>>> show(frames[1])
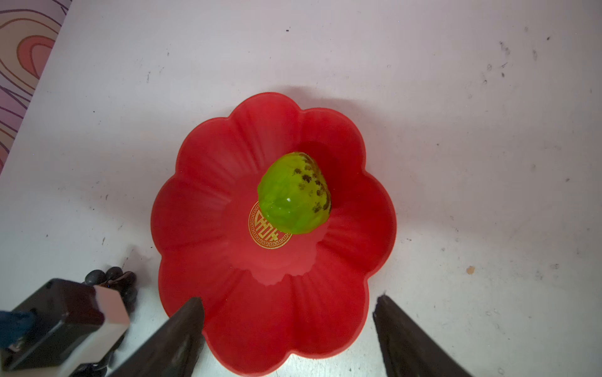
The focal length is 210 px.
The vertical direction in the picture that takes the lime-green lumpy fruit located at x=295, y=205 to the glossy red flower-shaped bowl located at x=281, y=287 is down.
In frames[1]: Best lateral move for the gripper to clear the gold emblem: right.
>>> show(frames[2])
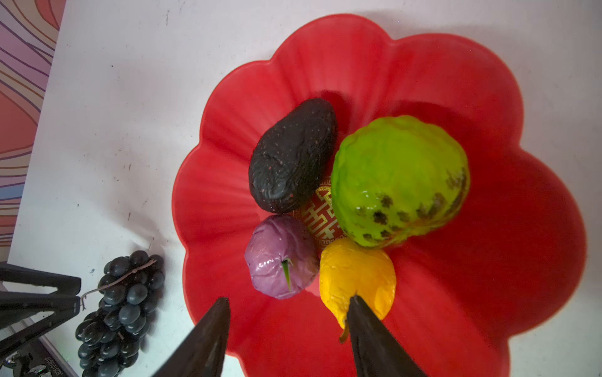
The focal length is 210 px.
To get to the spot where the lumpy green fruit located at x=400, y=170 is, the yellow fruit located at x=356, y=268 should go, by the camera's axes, 1.2cm right, 5.5cm up and 2.9cm back.
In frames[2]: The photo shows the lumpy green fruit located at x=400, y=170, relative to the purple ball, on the right.
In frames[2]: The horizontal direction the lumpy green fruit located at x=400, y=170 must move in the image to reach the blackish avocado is left.
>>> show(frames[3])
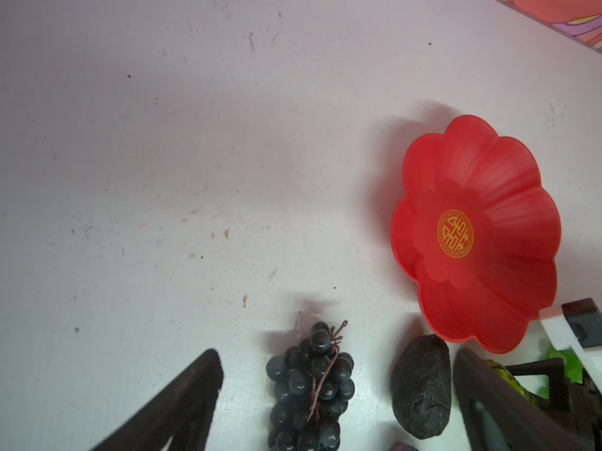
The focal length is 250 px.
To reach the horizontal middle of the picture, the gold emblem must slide left.
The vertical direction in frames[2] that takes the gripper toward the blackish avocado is up.
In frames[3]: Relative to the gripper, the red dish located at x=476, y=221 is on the right.
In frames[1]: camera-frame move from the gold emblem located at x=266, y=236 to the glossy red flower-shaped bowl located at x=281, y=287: 1.8cm right, 4.9cm down and 1.9cm back
